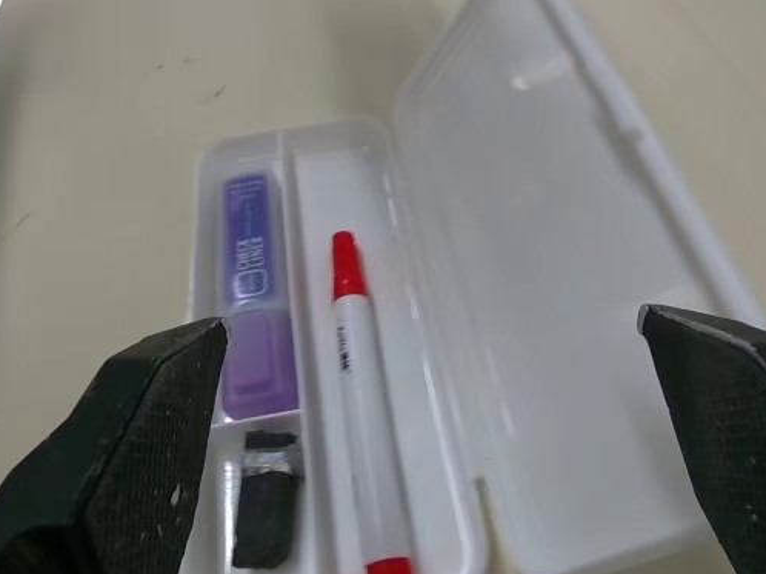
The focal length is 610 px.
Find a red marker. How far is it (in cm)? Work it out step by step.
Position in the image: (359, 425)
Endpoints: (346, 416), (388, 412)
Size in pixels = √((388 − 346)² + (416 − 412)²) = 42 px
Real size ≈ 1.4 cm
Distance from the camera = focal length × real size / size in pixels = 610 × 1.4 / 42 = 20.3 cm
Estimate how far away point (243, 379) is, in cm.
20.6
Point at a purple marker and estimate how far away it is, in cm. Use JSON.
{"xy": [251, 300], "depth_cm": 22.2}
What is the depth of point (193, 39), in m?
0.341
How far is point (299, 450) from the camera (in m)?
0.199
